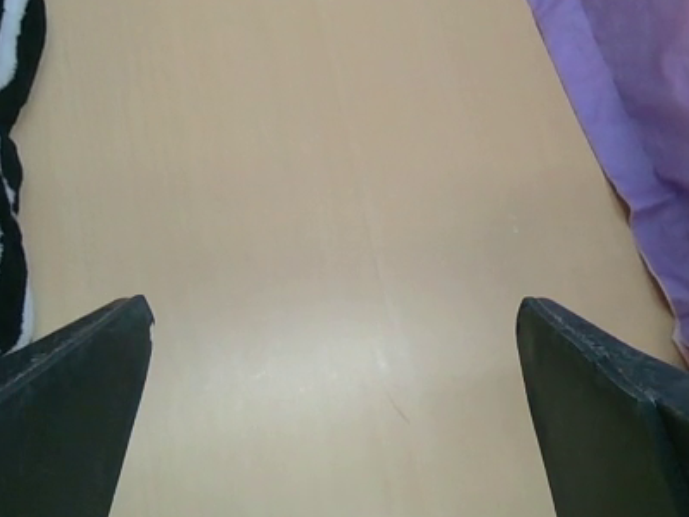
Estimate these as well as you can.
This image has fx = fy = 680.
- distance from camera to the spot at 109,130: 41.8 centimetres
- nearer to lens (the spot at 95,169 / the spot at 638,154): The spot at 95,169
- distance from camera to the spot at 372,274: 47.1 centimetres
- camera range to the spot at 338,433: 42.2 centimetres
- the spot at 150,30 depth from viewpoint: 45.5 centimetres
